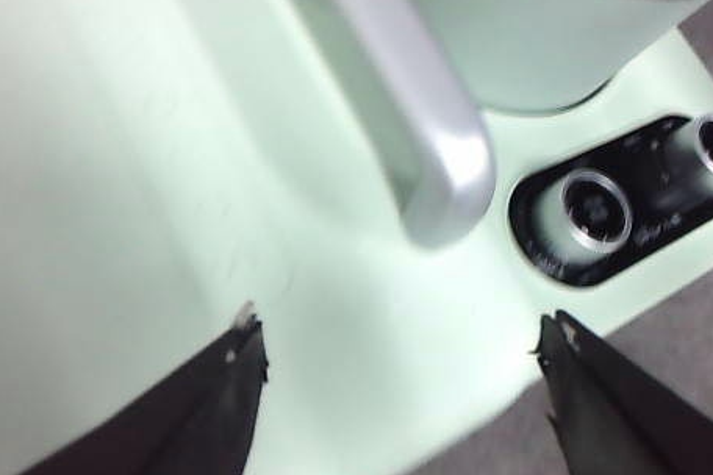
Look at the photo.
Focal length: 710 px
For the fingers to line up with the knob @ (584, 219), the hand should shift 64 mm to the right.
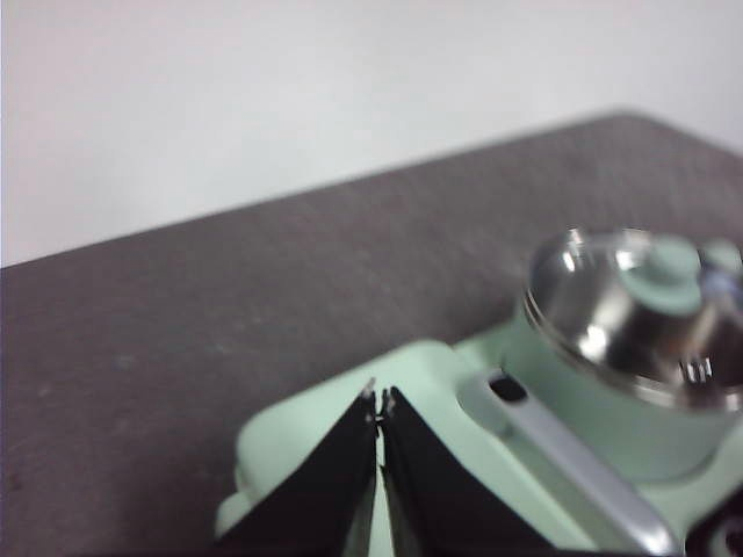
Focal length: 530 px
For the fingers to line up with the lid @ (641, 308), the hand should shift 162 mm to the right.
